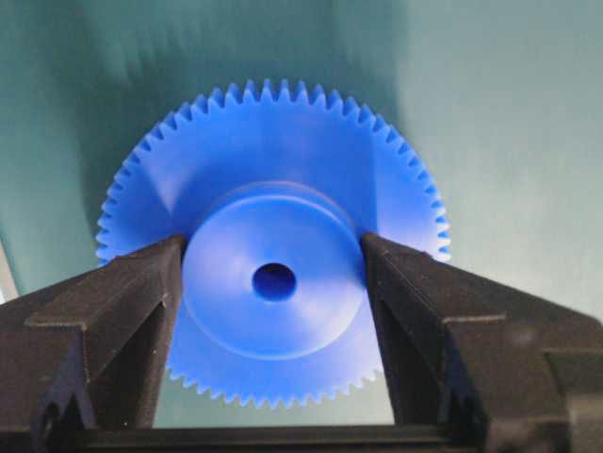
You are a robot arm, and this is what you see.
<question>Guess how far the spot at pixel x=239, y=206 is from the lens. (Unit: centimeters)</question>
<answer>15.5</answer>
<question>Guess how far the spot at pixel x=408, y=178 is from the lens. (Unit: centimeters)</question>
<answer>16.6</answer>
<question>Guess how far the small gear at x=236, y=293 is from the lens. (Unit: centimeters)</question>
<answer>16.4</answer>
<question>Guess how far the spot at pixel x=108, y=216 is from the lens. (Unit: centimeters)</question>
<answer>17.1</answer>
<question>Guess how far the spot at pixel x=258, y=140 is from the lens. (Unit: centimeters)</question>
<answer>16.1</answer>
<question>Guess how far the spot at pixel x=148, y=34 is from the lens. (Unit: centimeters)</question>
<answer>16.9</answer>
